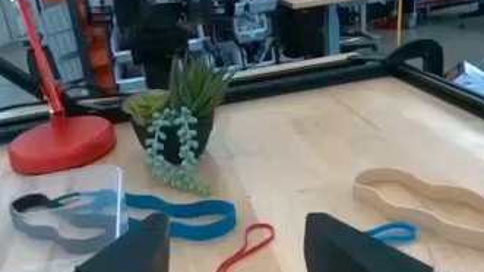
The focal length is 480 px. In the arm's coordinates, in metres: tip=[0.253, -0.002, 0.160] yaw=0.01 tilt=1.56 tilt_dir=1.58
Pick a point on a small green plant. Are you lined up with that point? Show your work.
Small green plant: pixel (173, 174)
Where the gripper would land if lowered straight down: below the picture
Offset right in the picture ≈ -0.052 m
Offset up in the picture ≈ 0.377 m
Picture right, in the arm's axes = (cos(yaw), sin(yaw)) = (cos(0.01), sin(0.01)) = (1.000, 0.010)
Picture up, in the arm's axes = (-sin(yaw), cos(yaw)) = (-0.010, 1.000)
Move = offset right · picture right + offset up · picture up = -0.052 · (1.000, 0.010) + 0.377 · (-0.010, 1.000) = (-0.056, 0.376) m
Target = tip + move = (0.253, -0.002) + (-0.056, 0.376) = (0.197, 0.374) m
Distance to move = √((-0.056)² + 0.376²) = 0.380 m
Lined up (within 0.02 m)? 0.380 ≥ 0.02, so no
